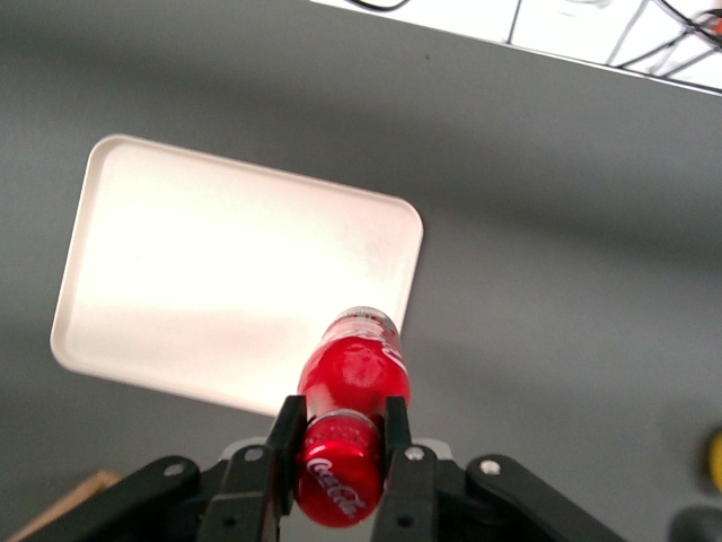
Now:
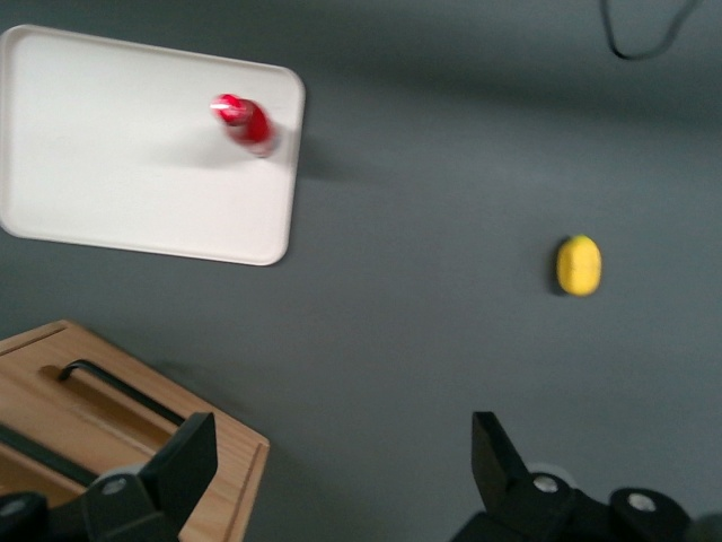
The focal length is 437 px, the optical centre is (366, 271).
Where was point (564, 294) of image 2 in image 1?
[717, 493]
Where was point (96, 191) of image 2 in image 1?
[165, 322]
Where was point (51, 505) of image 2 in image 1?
on the gripper
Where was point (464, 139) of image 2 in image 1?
[603, 297]
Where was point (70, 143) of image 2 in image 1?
[144, 266]
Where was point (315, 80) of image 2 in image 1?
[435, 217]
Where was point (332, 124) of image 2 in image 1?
[449, 268]
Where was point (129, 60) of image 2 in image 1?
[225, 179]
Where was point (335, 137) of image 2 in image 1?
[452, 283]
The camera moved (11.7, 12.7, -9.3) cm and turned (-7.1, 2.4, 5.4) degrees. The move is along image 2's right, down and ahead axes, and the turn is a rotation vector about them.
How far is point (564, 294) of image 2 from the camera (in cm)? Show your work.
In image 1: (717, 493)
Lens distortion: small
Corrected for the turn = (717, 493) rotated by (7.1, -2.4, -5.4) degrees = (688, 393)
Shift in x = 688 - 564 = 124 px
Pixels from centre = 688 - 366 = 322 px
Depth = (focal length * move right - pixels from centre * move ahead) / shift = (437 * 11.7 - 322 * (-9.3)) / 124 = (5112.9 - (-2994.6)) / 124 = 8107.5 / 124 = 65.4 cm
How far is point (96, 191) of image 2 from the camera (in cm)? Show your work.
In image 1: (165, 322)
Lens distortion: small
Corrected for the turn = (165, 322) rotated by (7.1, -2.4, -5.4) degrees = (148, 288)
Shift in y = 288 - 191 = 97 px
Pixels from centre = 288 - 271 = 17 px
Depth = (focal length * move down - pixels from centre * move ahead) / shift = (437 * 12.7 - 17 * (-9.3)) / 97 = (5549.9 - (-158.1)) / 97 = 5708 / 97 = 58.8 cm
